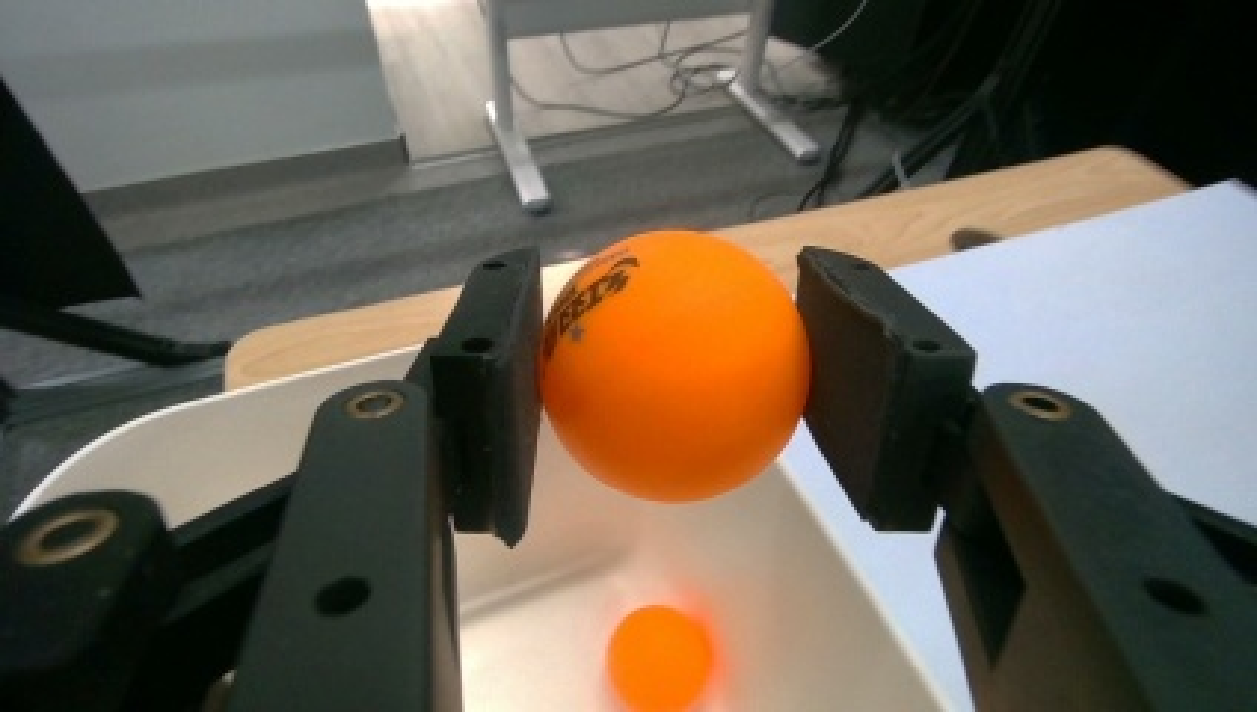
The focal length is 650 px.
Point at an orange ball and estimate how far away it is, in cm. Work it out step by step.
Position in the image: (662, 657)
Endpoints: (606, 658), (712, 658)
Size in the image = 712 - 606 = 106 px
True size: about 4.2 cm
Depth = focal length * true size / size in the image = 650 * 4.2 / 106 = 25.8 cm
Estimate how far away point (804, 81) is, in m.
2.18
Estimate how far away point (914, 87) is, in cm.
178.2
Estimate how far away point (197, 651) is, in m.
0.06
